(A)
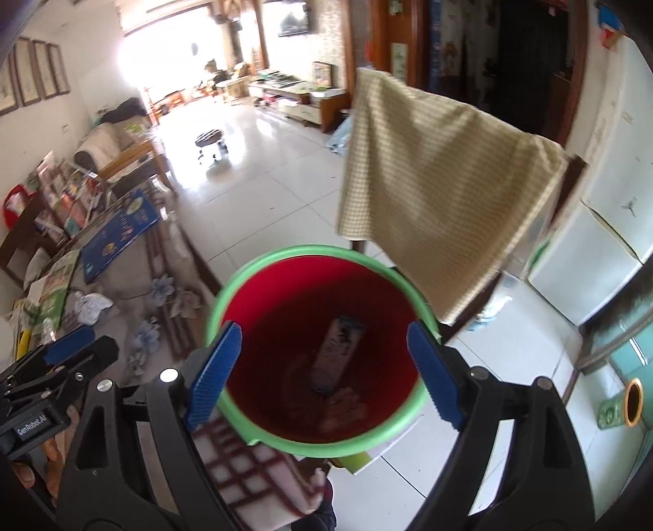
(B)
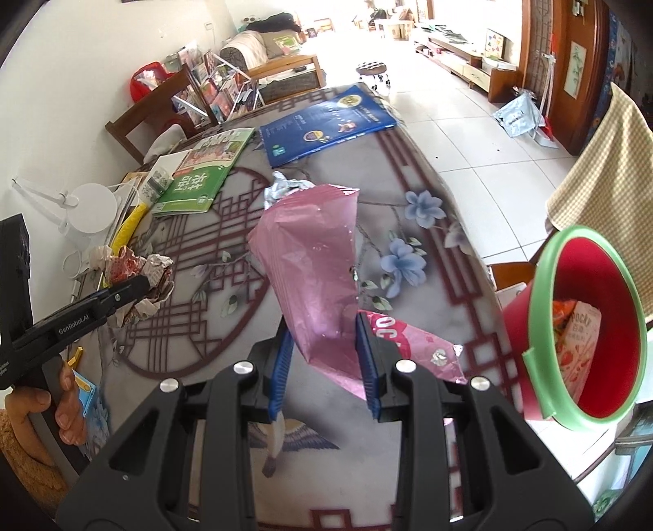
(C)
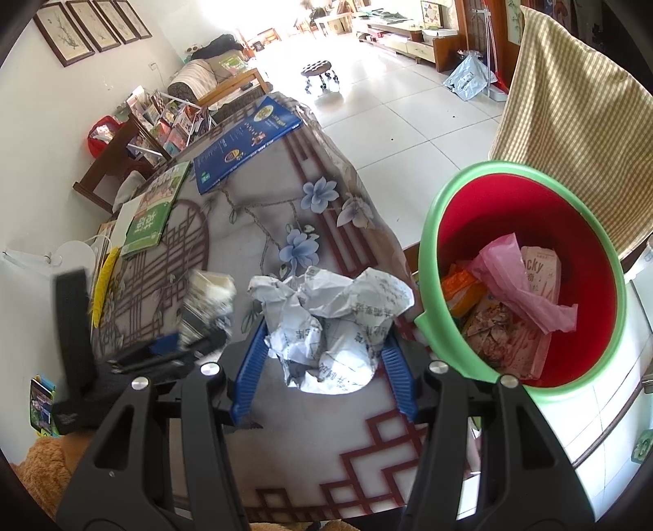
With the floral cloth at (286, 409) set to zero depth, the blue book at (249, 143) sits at 0.25 m.
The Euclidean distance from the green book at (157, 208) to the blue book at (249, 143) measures 0.28 m.
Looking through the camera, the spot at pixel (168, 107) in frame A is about 3.93 m away.
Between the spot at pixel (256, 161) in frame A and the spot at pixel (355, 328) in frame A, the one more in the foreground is the spot at pixel (355, 328) in frame A.
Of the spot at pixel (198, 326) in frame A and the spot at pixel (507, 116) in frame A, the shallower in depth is the spot at pixel (198, 326) in frame A.
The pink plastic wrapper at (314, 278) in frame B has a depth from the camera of 0.10 m.
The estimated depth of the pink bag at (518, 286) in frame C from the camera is 0.19 m.
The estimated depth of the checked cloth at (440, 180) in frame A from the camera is 0.39 m.
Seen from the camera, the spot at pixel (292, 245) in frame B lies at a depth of 0.10 m.
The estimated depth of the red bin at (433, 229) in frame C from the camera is 0.20 m.
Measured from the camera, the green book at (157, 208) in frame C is 0.51 m away.
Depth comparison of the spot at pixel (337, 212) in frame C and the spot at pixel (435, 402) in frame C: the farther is the spot at pixel (337, 212) in frame C.
